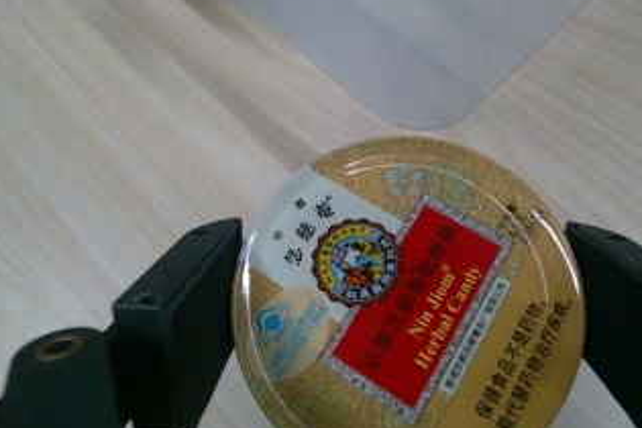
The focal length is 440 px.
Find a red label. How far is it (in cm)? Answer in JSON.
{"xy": [394, 343], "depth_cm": 7.9}
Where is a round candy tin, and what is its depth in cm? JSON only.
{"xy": [408, 306], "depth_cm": 8.0}
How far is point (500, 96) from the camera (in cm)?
20.5
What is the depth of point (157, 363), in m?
0.064
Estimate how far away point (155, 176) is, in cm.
18.6
